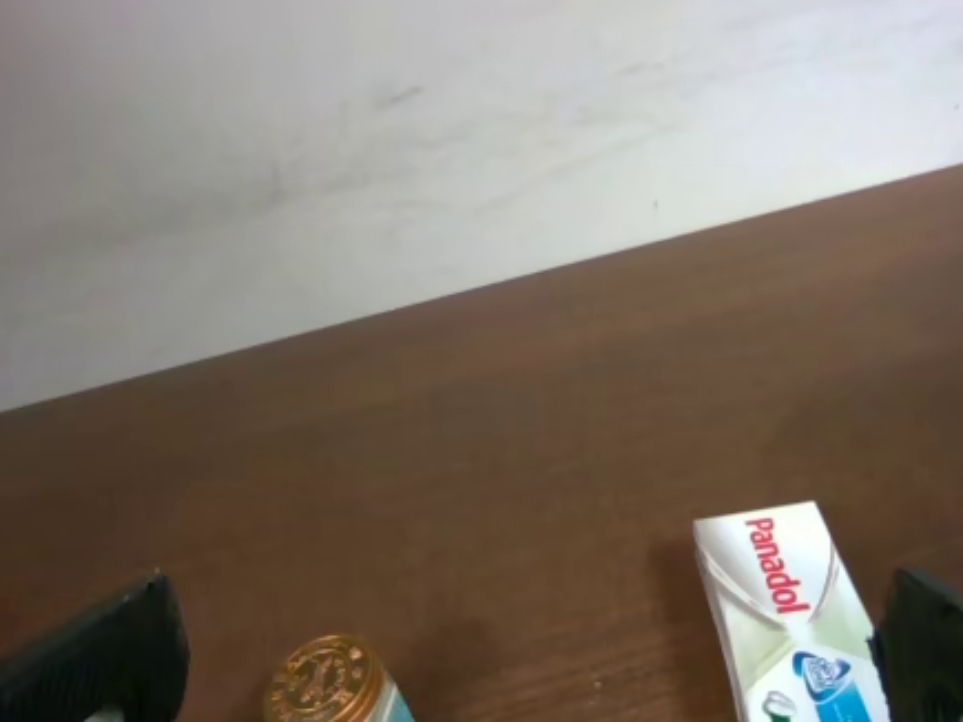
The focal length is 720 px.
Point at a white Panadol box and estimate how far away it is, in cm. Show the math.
Pixel: (800, 634)
Endpoints: (722, 653), (868, 619)
Apparent size = √((868 - 722)² + (653 - 619)²) = 150 px
Actual size ≈ 5.1 cm
Depth = focal length · actual size / apparent size = 720 · 5.1 / 150 = 24.5 cm
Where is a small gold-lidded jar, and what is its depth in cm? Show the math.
Pixel: (337, 698)
Endpoints: (266, 693), (399, 693)
Apparent size = 399 - 266 = 133 px
Actual size ≈ 4.5 cm
Depth = focal length · actual size / apparent size = 720 · 4.5 / 133 = 24.4 cm
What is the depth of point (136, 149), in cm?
56.5
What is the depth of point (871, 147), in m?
0.612
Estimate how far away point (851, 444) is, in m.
0.360
